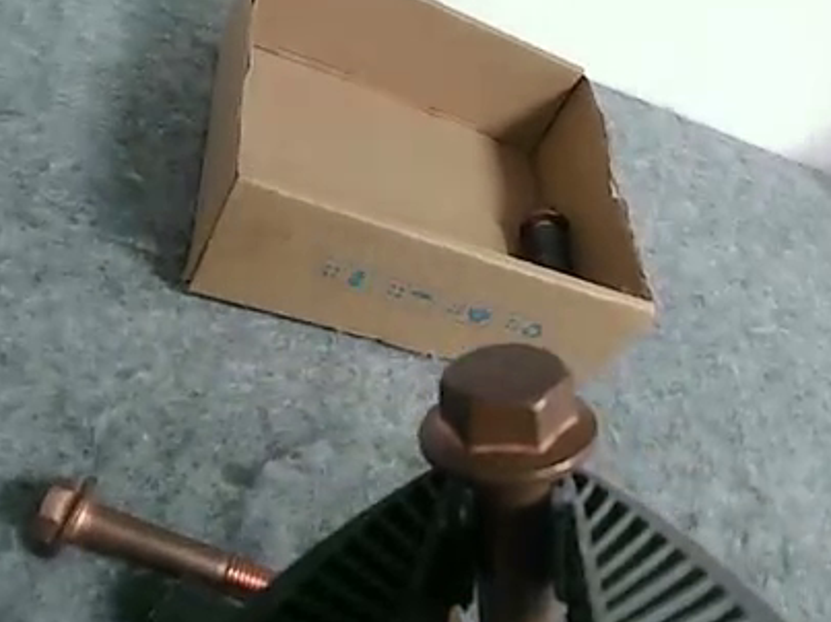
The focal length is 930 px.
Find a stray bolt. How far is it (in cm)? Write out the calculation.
Position in the image: (139, 540)
Edge pixels: (39, 508), (239, 556)
Size in pixels = √((239 - 39)² + (556 - 508)²) = 206 px
Actual size ≈ 4.8 cm
Distance = focal length · actual size / size in pixels = 930 · 4.8 / 206 = 21.7 cm
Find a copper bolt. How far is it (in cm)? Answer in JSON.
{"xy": [508, 419], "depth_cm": 10.7}
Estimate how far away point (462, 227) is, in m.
0.381
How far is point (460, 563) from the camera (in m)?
0.111
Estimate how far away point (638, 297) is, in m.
0.341
